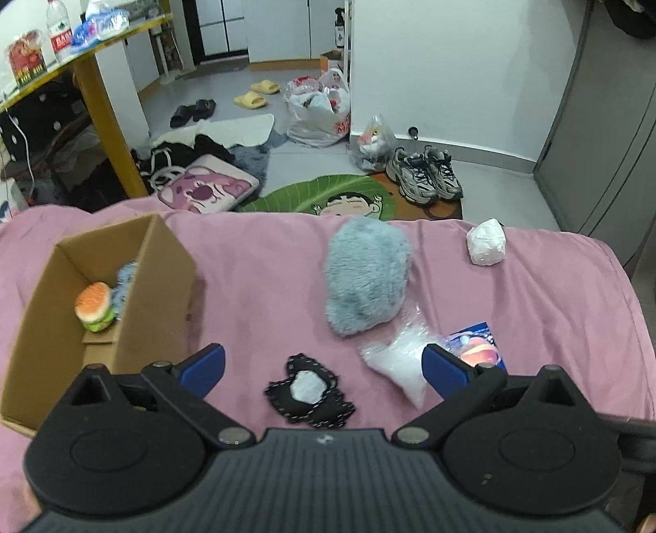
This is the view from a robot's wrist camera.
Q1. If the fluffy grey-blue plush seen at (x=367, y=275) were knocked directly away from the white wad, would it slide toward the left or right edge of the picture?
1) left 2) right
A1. 1

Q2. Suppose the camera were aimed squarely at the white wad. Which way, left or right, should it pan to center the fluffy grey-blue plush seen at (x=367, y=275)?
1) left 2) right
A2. 1

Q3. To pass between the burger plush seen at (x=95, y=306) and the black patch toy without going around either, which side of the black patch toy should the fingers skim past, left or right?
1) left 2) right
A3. 1

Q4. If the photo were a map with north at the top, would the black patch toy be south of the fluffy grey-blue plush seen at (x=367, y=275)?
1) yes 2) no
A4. 1

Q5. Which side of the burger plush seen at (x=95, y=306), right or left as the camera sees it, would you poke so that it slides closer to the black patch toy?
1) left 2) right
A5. 1

